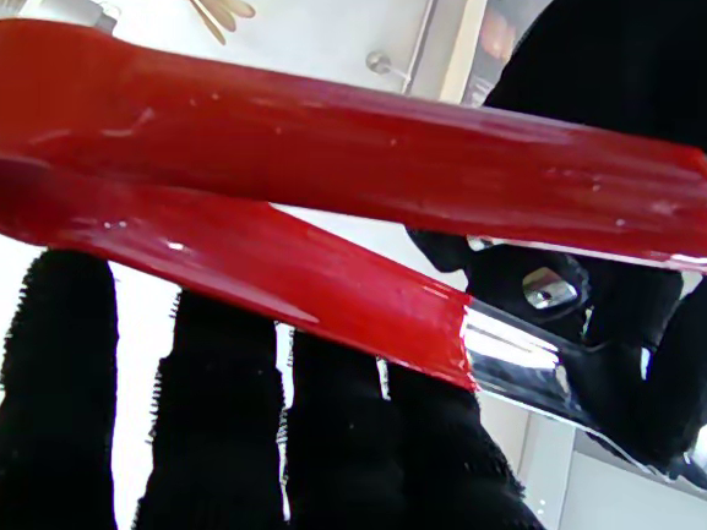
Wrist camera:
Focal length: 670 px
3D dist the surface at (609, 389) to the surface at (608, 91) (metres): 0.085
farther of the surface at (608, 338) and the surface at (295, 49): surface at (295, 49)
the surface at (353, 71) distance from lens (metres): 0.823
